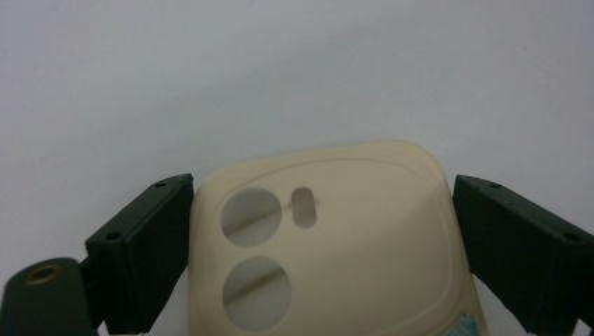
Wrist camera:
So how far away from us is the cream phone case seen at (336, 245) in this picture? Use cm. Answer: 8.8 centimetres.
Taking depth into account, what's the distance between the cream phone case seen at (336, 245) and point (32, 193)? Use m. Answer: 0.123 metres.
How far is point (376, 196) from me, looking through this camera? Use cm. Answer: 9.1 centimetres.
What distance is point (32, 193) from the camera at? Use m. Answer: 0.121 metres.
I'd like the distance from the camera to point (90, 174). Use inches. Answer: 4.9 inches.
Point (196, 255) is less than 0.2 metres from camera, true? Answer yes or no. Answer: Yes.
